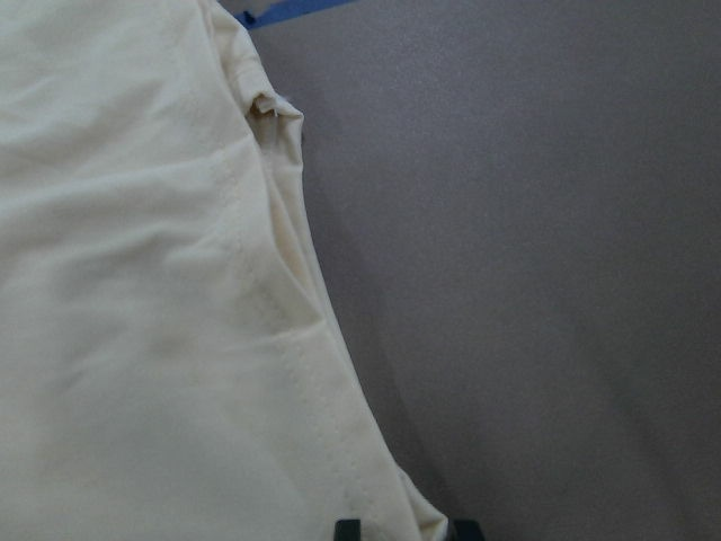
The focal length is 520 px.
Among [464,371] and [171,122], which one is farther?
[171,122]

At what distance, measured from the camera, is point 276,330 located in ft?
0.569

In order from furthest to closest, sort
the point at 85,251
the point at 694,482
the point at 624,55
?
the point at 624,55
the point at 85,251
the point at 694,482

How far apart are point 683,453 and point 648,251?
2.61 inches

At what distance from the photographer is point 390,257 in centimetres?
18.7

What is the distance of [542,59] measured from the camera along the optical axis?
0.207 meters

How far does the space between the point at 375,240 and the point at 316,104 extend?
0.207 ft

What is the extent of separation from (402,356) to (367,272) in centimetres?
3.2

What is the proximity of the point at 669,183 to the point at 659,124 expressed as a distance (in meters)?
0.024

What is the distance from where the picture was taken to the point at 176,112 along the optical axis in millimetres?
199

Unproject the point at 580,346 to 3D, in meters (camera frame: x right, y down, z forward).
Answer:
(0.073, 0.026, 0.173)

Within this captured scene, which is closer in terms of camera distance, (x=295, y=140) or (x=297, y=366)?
(x=297, y=366)

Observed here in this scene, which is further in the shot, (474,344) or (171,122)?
(171,122)

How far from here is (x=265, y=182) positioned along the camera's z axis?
0.183 metres

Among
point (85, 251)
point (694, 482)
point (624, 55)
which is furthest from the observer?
point (624, 55)

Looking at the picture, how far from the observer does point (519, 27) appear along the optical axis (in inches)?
8.34

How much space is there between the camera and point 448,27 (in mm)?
214

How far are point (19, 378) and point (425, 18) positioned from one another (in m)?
0.204

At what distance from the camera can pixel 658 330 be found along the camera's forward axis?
173 mm

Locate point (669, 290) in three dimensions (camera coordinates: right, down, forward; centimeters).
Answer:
(10.4, 0.7, 17.6)

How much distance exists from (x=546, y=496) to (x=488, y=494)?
1.8 centimetres

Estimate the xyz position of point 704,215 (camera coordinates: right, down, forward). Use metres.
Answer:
(0.121, -0.019, 0.183)

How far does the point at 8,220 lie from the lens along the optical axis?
187 mm
